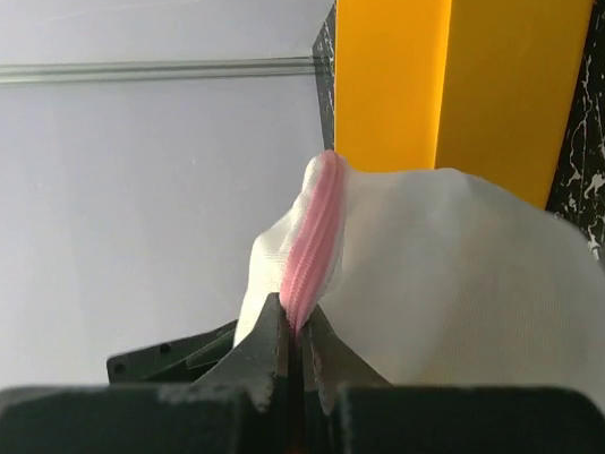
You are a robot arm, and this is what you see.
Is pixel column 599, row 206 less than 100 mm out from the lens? nope
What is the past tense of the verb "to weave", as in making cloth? The past tense of "to weave" is "wove".
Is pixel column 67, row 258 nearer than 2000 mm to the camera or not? yep
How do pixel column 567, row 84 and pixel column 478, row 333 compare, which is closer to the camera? pixel column 478, row 333
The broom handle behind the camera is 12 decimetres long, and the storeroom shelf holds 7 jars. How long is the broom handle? 12 decimetres
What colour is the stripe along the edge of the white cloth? The stripe is pink.
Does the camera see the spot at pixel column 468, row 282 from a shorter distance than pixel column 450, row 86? yep
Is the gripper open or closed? The gripper is closed, pinching some fabric.
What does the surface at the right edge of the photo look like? Black with white marble-like veins
